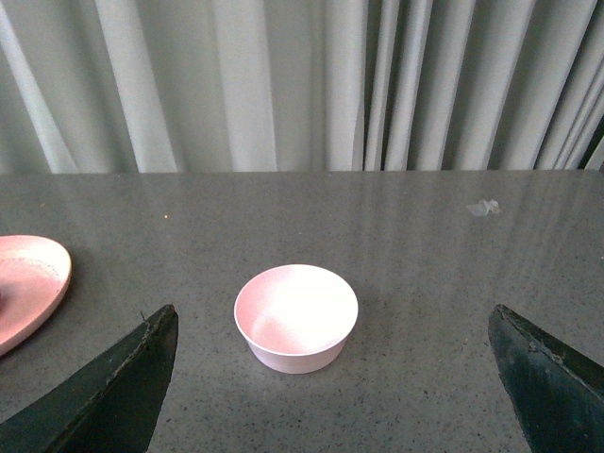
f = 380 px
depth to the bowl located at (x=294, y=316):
41.0 centimetres
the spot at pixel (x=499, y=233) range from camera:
54.6 centimetres
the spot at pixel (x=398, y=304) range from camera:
42.7 centimetres
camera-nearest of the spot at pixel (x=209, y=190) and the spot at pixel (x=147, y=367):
the spot at pixel (x=147, y=367)
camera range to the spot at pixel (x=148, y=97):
64.2 centimetres
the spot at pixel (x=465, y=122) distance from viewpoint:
67.1 centimetres
